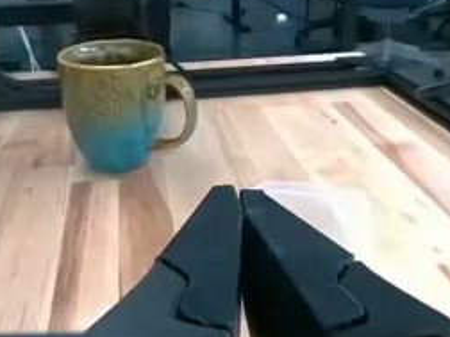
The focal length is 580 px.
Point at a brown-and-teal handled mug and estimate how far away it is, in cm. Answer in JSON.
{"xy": [111, 70], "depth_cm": 50.6}
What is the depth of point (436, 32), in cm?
359.6
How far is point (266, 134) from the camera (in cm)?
64.9
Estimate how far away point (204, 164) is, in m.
0.578
